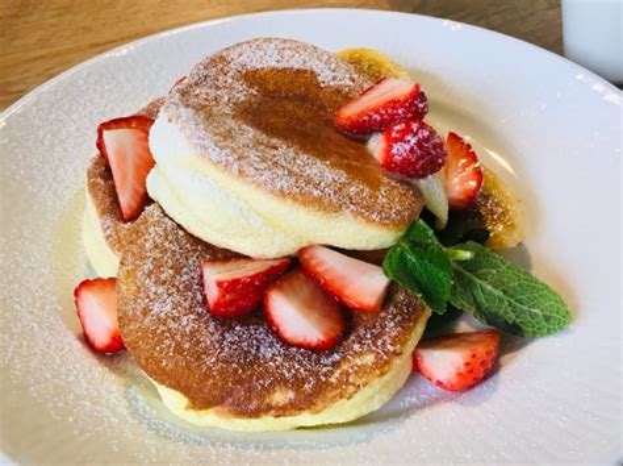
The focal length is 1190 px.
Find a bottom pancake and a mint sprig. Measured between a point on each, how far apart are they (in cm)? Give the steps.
Bottom pancake: at (249, 344), depth ≈ 39.5 cm
Mint sprig: at (475, 283), depth ≈ 41.0 cm
Difference across the image ≈ 8.0 cm
Depth difference = 41.0 - 39.5 = 1.5 cm
Distance = sqrt(difference across the image^2 + depth difference^2) = sqrt(8.0^2 + 1.5^2) = 8.1 cm
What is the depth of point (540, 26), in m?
0.58
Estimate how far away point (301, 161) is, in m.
0.41
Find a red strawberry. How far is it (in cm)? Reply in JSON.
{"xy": [128, 159], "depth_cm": 45.4}
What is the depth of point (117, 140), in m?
0.46
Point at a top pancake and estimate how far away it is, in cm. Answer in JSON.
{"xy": [287, 130], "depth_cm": 42.7}
